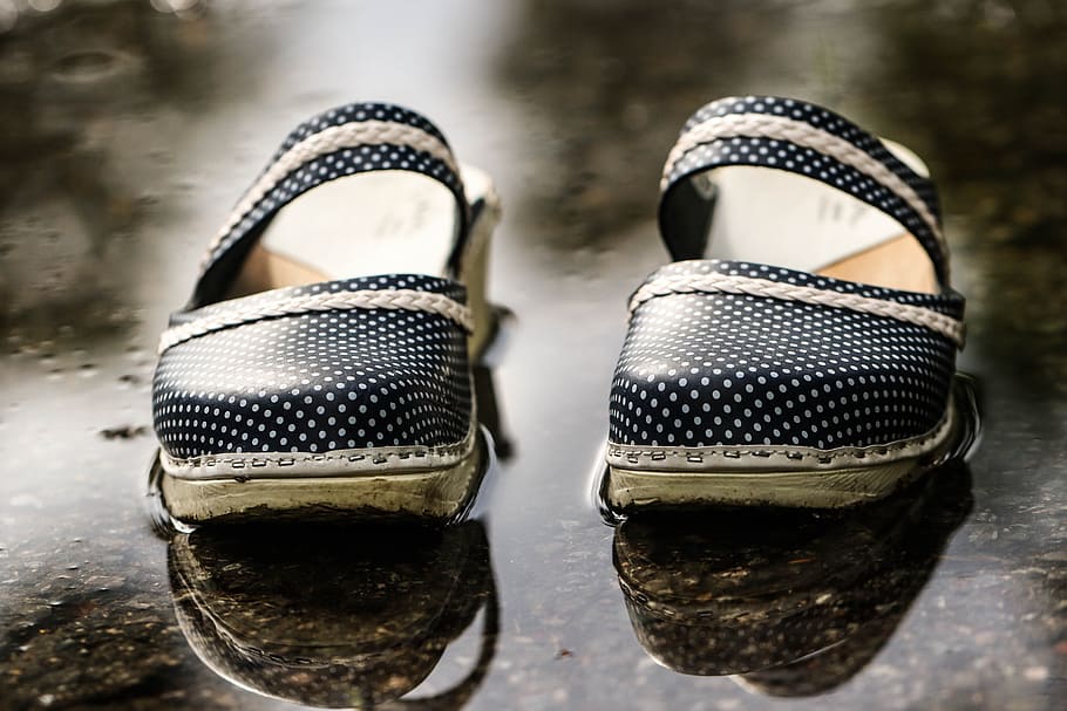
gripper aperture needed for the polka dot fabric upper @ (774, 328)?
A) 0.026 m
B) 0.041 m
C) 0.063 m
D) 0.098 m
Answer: D)
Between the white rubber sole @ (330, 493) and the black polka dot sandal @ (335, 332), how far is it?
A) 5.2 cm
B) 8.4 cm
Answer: A)
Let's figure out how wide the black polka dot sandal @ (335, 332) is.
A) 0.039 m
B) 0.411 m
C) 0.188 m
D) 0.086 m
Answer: D)
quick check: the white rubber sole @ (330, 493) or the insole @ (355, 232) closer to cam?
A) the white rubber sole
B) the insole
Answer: A)
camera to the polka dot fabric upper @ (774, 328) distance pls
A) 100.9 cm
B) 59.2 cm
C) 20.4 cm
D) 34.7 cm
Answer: B)
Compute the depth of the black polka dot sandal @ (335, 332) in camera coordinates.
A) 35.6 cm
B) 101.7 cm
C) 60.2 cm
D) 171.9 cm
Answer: C)
